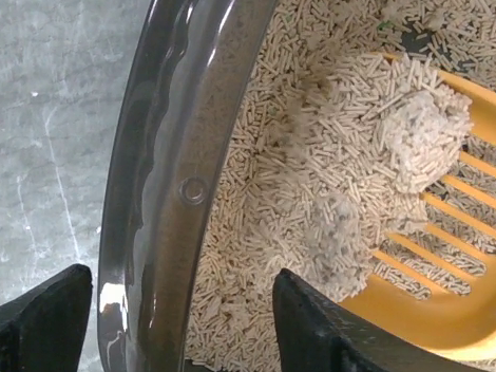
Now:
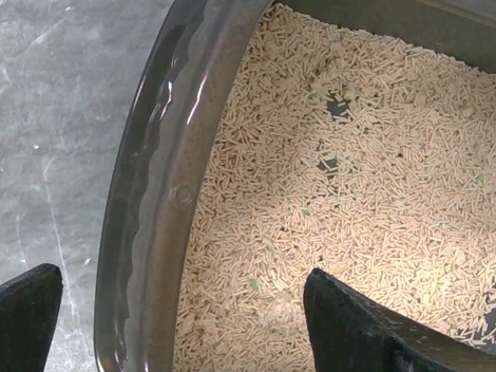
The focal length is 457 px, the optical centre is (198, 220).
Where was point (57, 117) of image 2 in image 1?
[58, 57]
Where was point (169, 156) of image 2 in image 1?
[174, 133]
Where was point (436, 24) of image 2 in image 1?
out of view
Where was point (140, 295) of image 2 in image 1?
[138, 314]
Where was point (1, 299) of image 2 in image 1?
on the gripper
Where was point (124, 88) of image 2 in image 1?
[138, 17]
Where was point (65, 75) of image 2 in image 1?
[65, 2]
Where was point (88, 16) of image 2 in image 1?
out of view
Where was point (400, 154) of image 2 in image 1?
out of view
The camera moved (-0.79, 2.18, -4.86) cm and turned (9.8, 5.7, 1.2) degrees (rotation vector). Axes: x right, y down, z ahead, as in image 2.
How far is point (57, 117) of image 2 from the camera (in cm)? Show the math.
Same point in image 1: (58, 57)
Lens distortion: small
Without the rotation = (58, 57) rotated by (-9.8, -5.7, -1.2) degrees = (11, 140)
Disparity in x = 11 - 57 = -46 px
Pixels from centre = 11 - 198 = -187 px
Depth = (focal length * move right - pixels from centre * move ahead) / disparity = (457 * (-0.79) - (-187) * (-4.86)) / (-46) = (-361.03 - 908.82) / (-46) = -1269.85 / (-46) = 27.6 cm
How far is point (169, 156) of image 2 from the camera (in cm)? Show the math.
Same point in image 1: (174, 133)
Lens distortion: small
Without the rotation = (174, 133) rotated by (-9.8, -5.7, -1.2) degrees = (128, 213)
Disparity in y = 213 - 156 = 57 px
Pixels from centre = 213 - 220 = -7 px
Depth = (focal length * move down - pixels from centre * move ahead) / disparity = (457 * 2.18 - (-7) * (-4.86)) / 57 = (996.26 - 34.02) / 57 = 962.24 / 57 = 16.9 cm
